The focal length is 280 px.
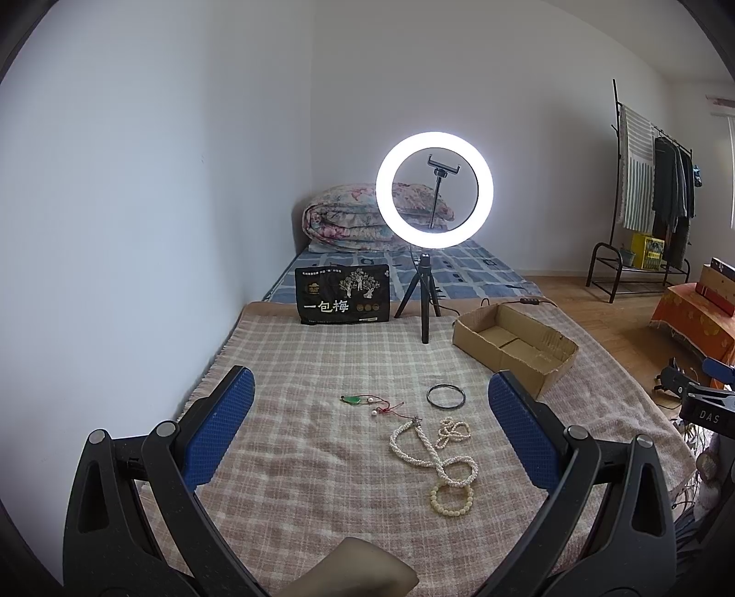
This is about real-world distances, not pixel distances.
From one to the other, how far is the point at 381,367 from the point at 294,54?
4.745 feet

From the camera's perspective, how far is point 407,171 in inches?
66.16

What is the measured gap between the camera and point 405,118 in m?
1.543

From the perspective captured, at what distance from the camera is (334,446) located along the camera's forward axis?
0.373 metres

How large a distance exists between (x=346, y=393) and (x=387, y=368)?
108mm

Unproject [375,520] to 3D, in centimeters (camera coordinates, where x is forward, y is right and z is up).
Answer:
(26.4, 0.9, -28.6)

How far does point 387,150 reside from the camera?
1.631 metres

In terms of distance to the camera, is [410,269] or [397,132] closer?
[410,269]

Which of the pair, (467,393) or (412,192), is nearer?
(467,393)

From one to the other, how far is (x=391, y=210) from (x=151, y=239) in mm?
473

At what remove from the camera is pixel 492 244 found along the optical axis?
1883 millimetres

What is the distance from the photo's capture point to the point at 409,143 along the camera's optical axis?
0.511 m

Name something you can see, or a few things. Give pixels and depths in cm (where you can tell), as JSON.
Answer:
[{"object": "thin dark metal bangle", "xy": [446, 396]}, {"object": "pink-and-cream plaid blanket", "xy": [322, 358], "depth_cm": 58.1}]

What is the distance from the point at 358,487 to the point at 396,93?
1.906 m

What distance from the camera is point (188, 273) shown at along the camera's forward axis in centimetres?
48.4

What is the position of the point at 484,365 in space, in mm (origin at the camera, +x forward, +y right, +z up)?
(543, 242, -158)

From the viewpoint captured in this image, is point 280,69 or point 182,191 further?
point 280,69

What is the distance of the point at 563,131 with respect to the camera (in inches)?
58.45
